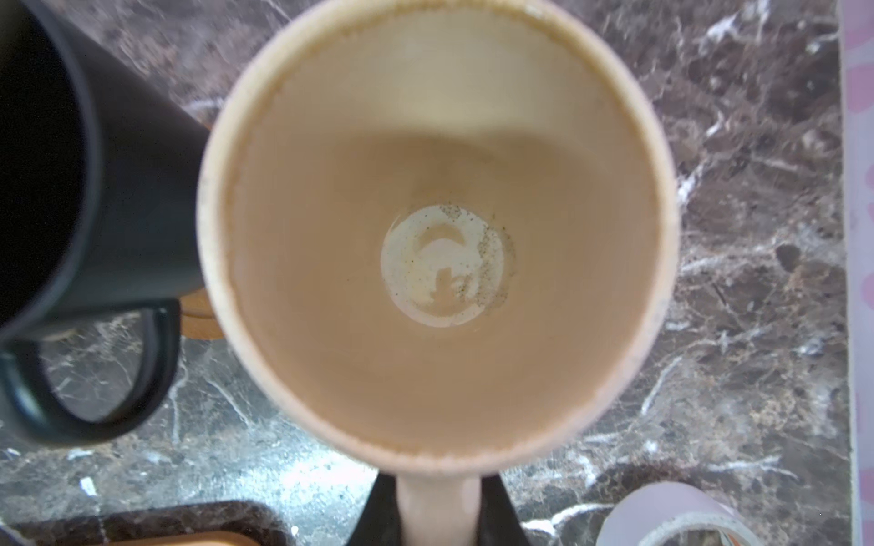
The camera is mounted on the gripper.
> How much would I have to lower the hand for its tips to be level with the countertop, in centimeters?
approx. 9.0 cm
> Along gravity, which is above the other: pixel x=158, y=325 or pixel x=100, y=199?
pixel x=100, y=199
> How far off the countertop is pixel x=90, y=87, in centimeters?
approx. 11.0 cm
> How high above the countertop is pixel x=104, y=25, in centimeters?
approx. 0.0 cm
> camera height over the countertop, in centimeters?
approx. 18.3 cm
